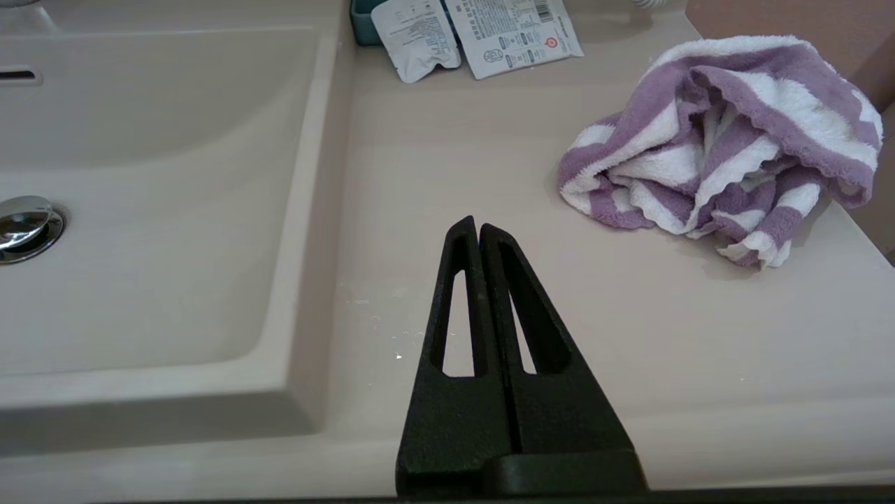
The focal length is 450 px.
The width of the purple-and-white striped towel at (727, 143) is 15.1 cm.
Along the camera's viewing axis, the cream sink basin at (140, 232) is 39.2 cm out.
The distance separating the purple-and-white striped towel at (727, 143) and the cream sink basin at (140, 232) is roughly 46.8 cm.
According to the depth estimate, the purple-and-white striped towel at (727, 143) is 29.2 cm from the camera.
